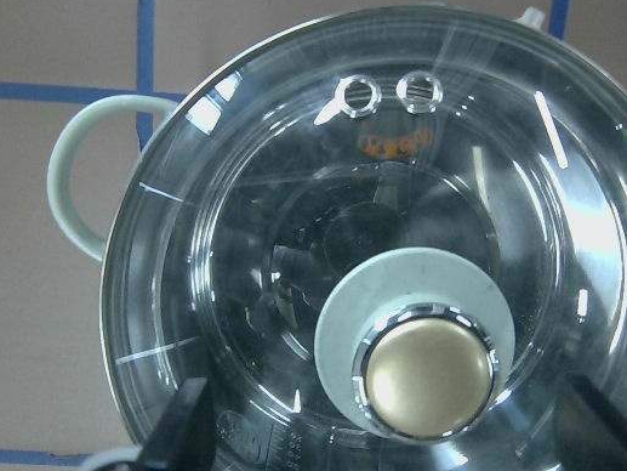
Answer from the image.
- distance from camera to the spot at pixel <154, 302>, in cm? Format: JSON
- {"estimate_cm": 25}
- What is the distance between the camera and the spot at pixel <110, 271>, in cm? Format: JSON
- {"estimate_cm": 23}
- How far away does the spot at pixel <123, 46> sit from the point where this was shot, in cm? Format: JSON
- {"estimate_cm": 35}
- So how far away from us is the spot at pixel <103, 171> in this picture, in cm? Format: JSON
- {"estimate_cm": 36}
